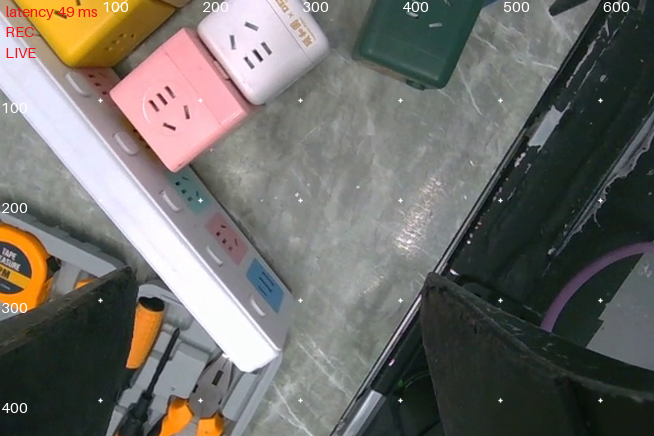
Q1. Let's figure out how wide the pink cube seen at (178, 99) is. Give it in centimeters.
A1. 6.0cm

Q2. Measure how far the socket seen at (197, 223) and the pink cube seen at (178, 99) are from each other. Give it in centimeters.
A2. 7.5cm

